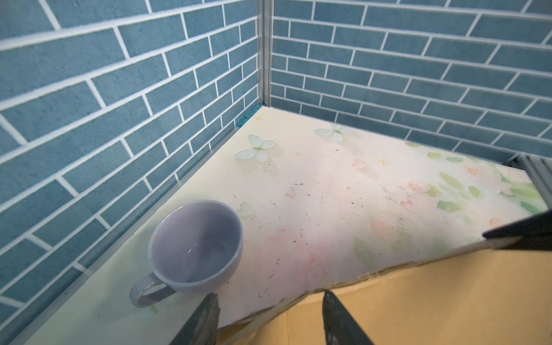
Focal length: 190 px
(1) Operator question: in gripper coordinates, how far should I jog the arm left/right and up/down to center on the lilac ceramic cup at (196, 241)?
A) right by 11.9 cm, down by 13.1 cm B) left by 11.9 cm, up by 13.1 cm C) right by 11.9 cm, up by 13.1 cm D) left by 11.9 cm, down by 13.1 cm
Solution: D
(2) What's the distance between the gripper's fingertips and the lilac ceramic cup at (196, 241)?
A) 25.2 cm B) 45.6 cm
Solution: A
